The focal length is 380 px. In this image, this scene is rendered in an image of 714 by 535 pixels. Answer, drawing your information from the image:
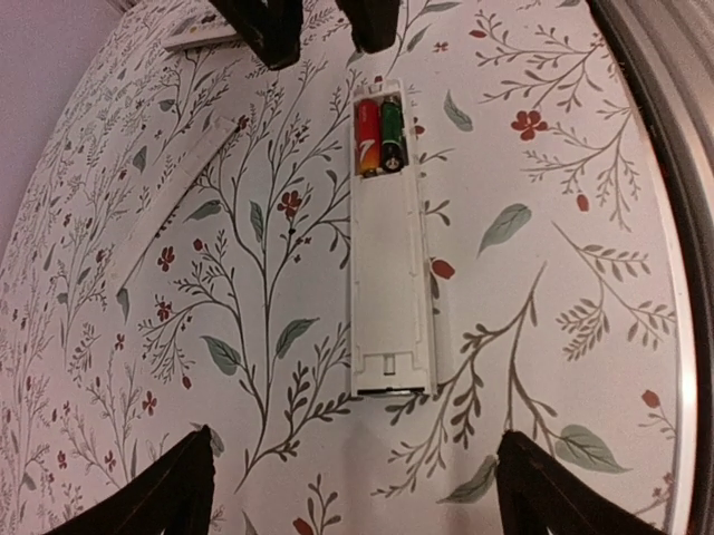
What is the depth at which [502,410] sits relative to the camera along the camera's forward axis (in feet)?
0.432

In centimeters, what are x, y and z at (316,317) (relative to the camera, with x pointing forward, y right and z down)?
(17.4, -1.8, 2.5)

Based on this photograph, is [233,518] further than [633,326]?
Yes

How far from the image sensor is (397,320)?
13.5 cm

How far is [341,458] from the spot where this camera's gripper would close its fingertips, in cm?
6.3

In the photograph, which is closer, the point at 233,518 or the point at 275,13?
the point at 275,13

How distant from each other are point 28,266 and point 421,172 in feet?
1.459

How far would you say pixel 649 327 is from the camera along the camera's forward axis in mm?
118

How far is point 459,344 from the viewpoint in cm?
14.7

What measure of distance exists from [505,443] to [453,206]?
10.8cm

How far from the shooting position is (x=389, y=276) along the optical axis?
0.142m

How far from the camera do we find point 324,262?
0.599 ft

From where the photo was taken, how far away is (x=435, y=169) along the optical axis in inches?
6.97

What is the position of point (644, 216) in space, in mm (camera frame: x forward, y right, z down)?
(132, 126, -20)

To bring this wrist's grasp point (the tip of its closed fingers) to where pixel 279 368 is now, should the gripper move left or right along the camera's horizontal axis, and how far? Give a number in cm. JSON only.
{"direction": "left", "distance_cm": 3.6}

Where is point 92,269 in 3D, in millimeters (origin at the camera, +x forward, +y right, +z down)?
(265, -218, 5)

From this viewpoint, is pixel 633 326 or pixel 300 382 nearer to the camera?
pixel 633 326

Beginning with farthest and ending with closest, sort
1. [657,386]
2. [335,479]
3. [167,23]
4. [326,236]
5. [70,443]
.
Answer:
1. [167,23]
2. [70,443]
3. [326,236]
4. [335,479]
5. [657,386]

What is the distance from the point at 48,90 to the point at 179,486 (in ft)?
2.316

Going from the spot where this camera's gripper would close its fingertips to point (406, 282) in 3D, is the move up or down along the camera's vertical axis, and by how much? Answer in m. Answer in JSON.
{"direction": "up", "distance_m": 0.044}

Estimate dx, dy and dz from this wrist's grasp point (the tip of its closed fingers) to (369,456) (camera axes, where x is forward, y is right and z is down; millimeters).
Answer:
(50, 6, 28)

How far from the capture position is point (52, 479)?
214 mm

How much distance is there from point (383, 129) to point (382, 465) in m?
0.146

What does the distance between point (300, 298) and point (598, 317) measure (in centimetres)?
13.3

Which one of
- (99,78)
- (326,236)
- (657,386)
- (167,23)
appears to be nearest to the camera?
(657,386)

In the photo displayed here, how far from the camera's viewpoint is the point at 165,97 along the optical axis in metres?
0.309
